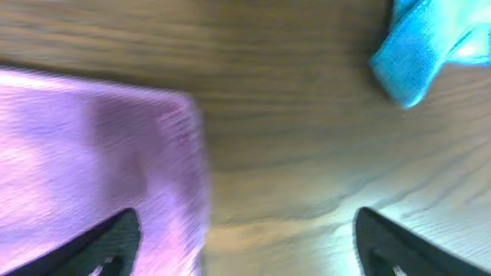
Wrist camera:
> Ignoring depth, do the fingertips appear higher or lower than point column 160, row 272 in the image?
higher
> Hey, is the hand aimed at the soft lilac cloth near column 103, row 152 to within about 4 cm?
no
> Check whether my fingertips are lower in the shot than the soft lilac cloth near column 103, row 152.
yes
